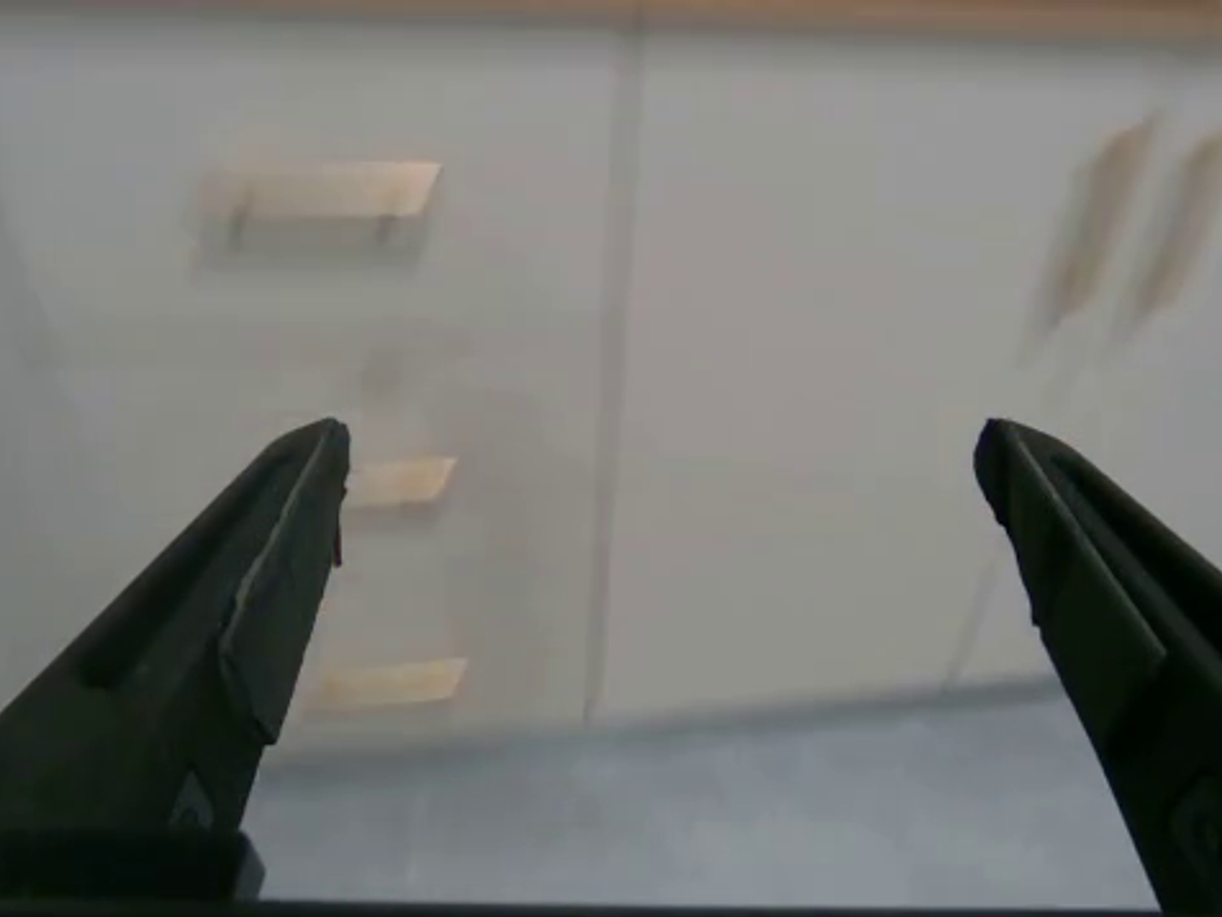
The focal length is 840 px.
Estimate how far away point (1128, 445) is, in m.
0.838
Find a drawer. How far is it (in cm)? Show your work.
Pixel: (417, 332)
Edges: (44, 366), (595, 392)
Size in the image = √((595 - 44)² + (392 - 366)²) = 552 px
Physical size ≈ 39.5 cm
Distance from the camera = focal length · physical size / size in the image = 840 · 39.5 / 552 = 60.1 cm
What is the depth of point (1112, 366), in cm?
77.0
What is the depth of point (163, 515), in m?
0.666
